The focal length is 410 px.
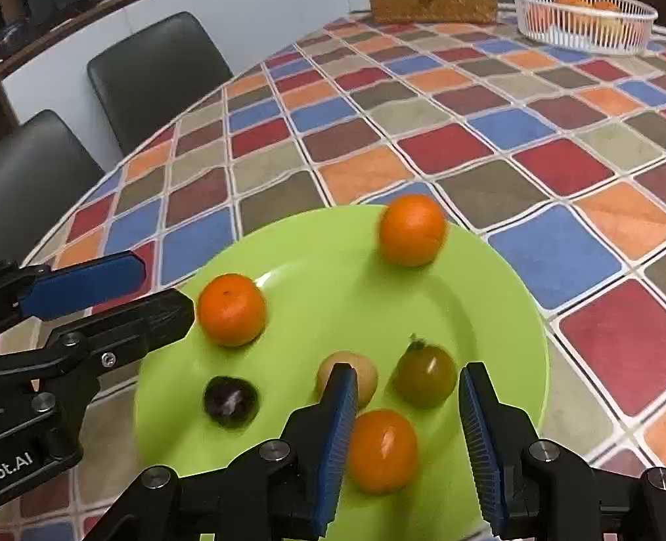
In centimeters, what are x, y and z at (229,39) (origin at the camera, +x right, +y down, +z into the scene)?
(-37.2, -74.4, 115.1)

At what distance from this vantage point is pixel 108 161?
92.1 centimetres

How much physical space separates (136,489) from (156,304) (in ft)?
0.237

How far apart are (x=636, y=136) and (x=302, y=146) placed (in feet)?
1.086

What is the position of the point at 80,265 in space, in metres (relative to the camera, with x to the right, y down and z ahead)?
(-0.105, -0.002, 0.144)

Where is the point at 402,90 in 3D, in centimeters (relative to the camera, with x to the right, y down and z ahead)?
(7.5, -21.1, 43.8)

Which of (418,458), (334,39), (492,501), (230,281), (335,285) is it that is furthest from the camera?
(334,39)

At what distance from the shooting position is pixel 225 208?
0.345 meters

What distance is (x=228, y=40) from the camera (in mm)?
1147

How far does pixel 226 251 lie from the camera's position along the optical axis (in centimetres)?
26.8

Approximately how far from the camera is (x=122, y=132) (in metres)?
0.858

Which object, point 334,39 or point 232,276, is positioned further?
point 334,39

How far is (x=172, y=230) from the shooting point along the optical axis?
13.58 inches

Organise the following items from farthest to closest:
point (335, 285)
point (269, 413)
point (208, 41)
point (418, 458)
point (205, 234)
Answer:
point (208, 41), point (205, 234), point (335, 285), point (269, 413), point (418, 458)

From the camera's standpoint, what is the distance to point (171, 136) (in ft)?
1.704

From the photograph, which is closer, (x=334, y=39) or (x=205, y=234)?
(x=205, y=234)

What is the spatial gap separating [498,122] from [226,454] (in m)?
0.356

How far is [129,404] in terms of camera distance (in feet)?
0.743

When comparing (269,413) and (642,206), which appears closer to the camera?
(269,413)

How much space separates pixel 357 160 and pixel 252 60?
114.9 centimetres

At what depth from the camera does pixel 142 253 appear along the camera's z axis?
0.335 meters

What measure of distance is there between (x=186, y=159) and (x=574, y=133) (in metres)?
0.418

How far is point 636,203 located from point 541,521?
0.901 feet
